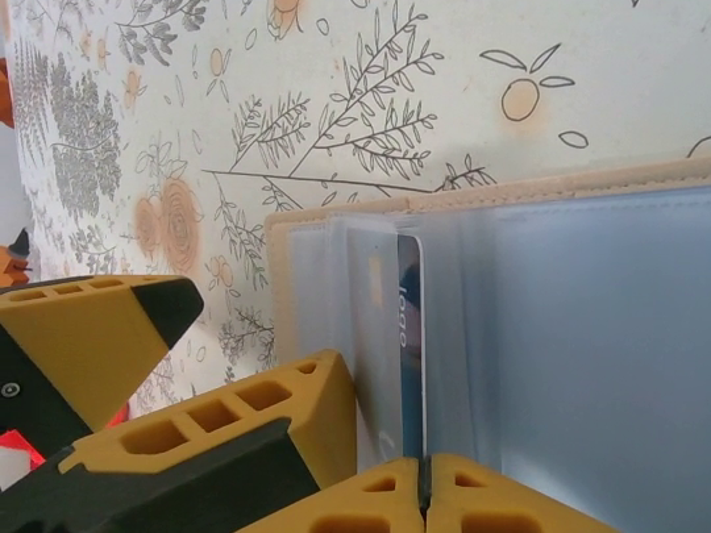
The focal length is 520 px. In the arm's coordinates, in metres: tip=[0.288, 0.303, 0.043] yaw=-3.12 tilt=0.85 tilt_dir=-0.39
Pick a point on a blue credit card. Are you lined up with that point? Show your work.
Blue credit card: pixel (414, 417)
Spot straight below the gripper: (506, 443)
Gap right in the image: about -0.009 m
Gap up in the image: about 0.008 m
Image right, in the arm's axes = (cos(yaw), sin(yaw)) = (cos(-3.12), sin(-3.12)) = (-1.000, -0.022)
Image up, in the arm's axes = (-sin(yaw), cos(yaw)) = (0.022, -1.000)
Move = gap right * image right + gap up * image up = -0.009 * (-1.000, -0.022) + 0.008 * (0.022, -1.000) = (0.009, -0.008) m
Target = tip + move = (0.288, 0.303) + (0.009, -0.008) = (0.297, 0.295) m
Length of the move = sqrt(0.009^2 + (-0.008)^2) = 0.012 m
Lined up (within 0.02 m)? 0.012 < 0.02, so yes
